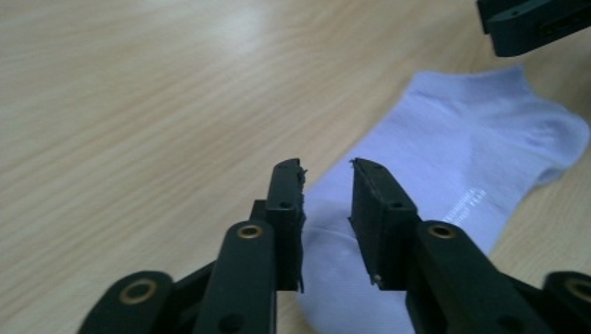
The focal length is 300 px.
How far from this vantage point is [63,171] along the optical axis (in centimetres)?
16.0

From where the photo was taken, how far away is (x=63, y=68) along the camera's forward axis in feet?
0.653

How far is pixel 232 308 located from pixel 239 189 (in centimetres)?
11.0

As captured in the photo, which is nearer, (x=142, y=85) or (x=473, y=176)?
(x=473, y=176)

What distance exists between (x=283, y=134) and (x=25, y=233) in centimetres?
13.6

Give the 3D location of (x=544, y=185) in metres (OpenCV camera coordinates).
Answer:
(0.139, 0.010, 0.168)

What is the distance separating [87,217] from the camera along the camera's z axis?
14.7 cm

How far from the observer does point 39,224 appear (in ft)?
0.475

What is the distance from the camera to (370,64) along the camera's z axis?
0.214 meters

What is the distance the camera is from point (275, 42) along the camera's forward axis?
22.2cm

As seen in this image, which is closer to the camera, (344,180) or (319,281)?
(319,281)

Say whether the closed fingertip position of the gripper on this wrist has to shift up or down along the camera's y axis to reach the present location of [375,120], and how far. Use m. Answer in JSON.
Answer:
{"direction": "up", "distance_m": 0.037}

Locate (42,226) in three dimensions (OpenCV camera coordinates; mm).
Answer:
(-122, 28, 144)

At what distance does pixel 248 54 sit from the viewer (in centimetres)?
21.4

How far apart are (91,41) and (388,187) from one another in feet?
0.779

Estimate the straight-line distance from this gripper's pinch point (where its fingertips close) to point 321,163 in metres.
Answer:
0.057

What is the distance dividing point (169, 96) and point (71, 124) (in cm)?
5.7

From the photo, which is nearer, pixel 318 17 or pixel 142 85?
pixel 142 85

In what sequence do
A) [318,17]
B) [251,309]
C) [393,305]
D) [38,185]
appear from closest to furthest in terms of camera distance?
[251,309] < [393,305] < [38,185] < [318,17]

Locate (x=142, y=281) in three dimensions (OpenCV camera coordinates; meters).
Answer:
(-0.031, 0.023, 0.061)

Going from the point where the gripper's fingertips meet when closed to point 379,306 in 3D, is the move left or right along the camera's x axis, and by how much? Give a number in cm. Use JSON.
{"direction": "right", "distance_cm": 2.6}

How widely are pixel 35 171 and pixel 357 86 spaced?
7.57 inches

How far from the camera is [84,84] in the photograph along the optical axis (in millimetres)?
193

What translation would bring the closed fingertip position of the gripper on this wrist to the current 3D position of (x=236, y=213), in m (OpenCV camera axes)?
(-0.039, 0.016, 0.039)

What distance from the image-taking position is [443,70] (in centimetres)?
21.4

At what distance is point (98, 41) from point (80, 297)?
0.177m

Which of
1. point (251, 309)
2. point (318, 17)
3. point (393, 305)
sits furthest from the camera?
point (318, 17)
